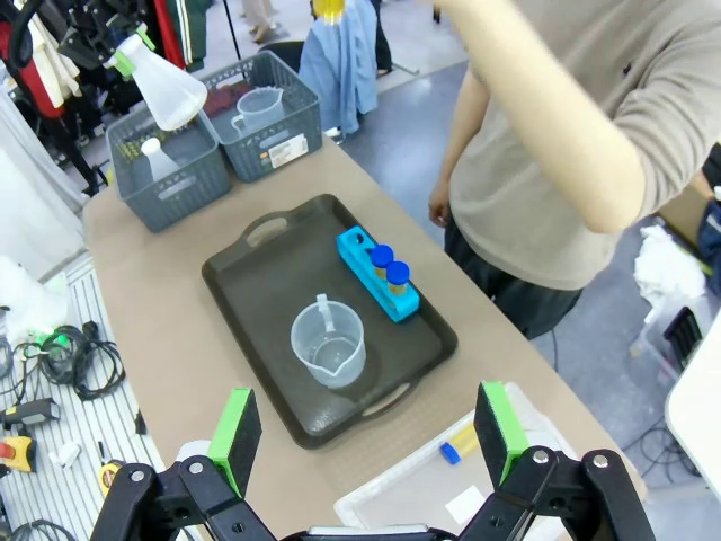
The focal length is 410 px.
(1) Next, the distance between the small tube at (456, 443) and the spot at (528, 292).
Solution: 33.9 centimeters
